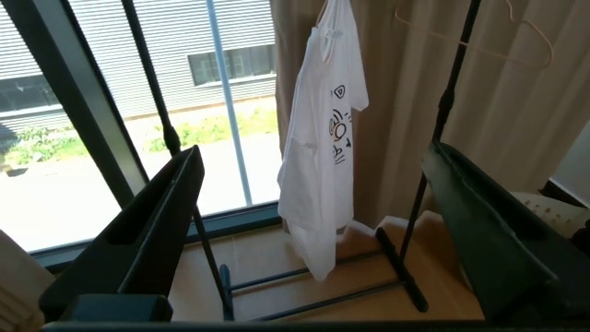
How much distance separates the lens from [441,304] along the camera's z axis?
3.751 ft

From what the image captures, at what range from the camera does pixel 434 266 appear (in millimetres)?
1260

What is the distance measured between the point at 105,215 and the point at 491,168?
181.7 cm

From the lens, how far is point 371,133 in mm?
1145

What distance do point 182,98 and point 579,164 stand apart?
1.764 m

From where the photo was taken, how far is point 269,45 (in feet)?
3.612

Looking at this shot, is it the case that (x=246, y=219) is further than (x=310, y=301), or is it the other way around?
(x=246, y=219)

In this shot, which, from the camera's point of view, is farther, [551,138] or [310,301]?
[551,138]

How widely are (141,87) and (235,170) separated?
55.6 centimetres

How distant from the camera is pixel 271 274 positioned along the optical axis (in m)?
1.245

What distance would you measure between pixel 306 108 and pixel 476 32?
736 mm

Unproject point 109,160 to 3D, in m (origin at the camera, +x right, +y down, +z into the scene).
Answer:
(-0.618, -0.013, 1.040)

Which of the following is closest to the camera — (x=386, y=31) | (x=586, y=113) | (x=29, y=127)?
(x=386, y=31)

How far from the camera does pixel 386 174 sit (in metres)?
1.270

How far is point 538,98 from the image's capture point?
3.908 ft

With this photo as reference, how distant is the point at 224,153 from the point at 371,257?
793 mm

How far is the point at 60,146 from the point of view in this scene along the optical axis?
1.130 metres

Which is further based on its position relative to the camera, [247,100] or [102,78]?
[247,100]

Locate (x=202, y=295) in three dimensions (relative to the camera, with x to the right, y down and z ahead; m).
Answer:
(-0.341, 0.517, 1.185)

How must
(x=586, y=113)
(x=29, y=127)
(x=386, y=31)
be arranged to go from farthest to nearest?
(x=586, y=113) → (x=29, y=127) → (x=386, y=31)

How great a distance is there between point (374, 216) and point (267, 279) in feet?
1.879

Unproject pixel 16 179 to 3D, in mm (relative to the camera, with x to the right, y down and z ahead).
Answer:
(-1063, 62, 1180)

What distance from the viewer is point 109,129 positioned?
101.9 centimetres
